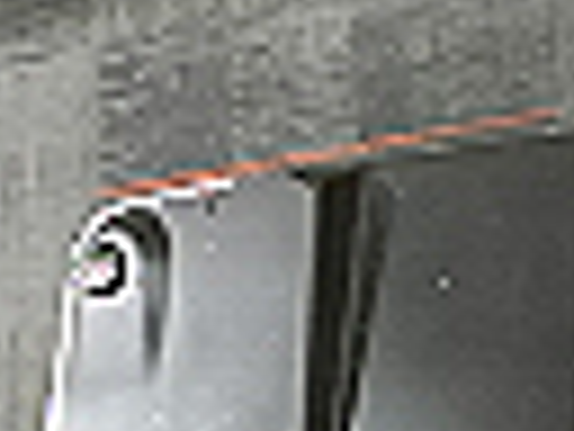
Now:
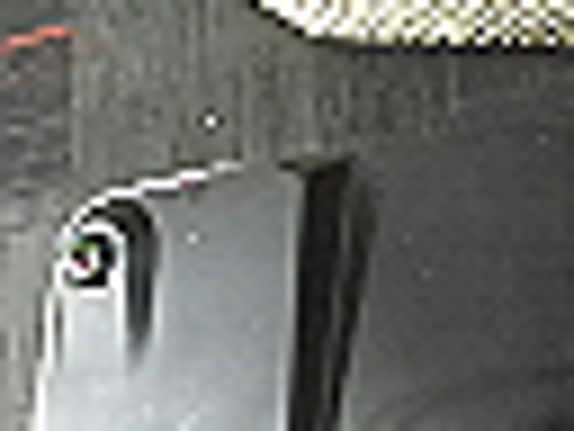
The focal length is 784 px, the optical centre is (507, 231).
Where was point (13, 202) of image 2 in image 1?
[30, 33]
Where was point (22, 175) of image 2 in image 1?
[37, 9]
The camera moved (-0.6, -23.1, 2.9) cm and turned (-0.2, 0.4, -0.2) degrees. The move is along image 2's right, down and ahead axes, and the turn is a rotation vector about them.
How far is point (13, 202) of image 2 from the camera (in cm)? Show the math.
Same point in image 1: (30, 33)
Lens distortion: small
Without the rotation = (30, 33) rotated by (0.2, -0.4, 0.2) degrees = (23, 28)
Parallax in y = 28 - 202 = -174 px
Pixels from centre = 28 - 231 = -203 px
Depth = (focal length * move down - pixels from centre * move ahead) / parallax = (784 * (-23.1) - (-203) * 2.9) / (-174) = (-18110.4 - (-588.7)) / (-174) = -17521.7 / (-174) = 100.7 cm
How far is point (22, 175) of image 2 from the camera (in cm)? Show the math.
Same point in image 1: (37, 9)
Lens distortion: small
Without the rotation = (37, 9) rotated by (0.2, -0.4, 0.2) degrees = (30, 3)
Parallax in y = 3 - 175 = -172 px
Pixels from centre = 3 - 231 = -228 px
Depth = (focal length * move down - pixels from centre * move ahead) / parallax = (784 * (-23.1) - (-228) * 2.9) / (-172) = (-18110.4 - (-661.2)) / (-172) = -17449.2 / (-172) = 101.4 cm
